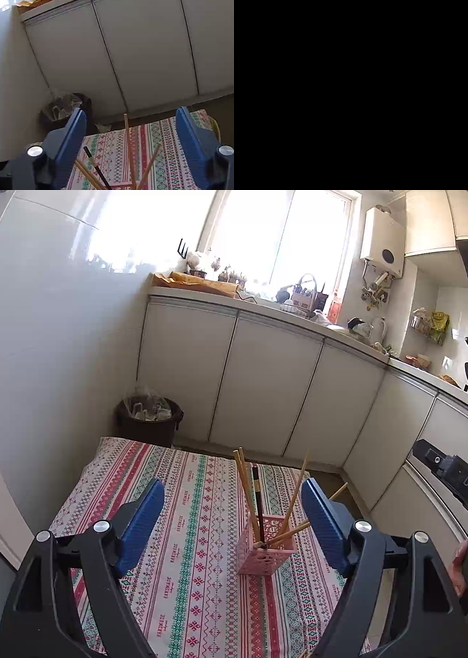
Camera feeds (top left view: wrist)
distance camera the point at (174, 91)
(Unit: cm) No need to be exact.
Looks like 103 cm.

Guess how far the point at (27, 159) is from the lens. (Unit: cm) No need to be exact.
About 7 cm from the camera.

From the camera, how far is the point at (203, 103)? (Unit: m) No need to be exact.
Looks like 1.07 m.

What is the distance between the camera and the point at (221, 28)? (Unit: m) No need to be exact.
It's about 0.83 m away.

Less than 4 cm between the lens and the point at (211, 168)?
no

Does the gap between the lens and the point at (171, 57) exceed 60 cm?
yes

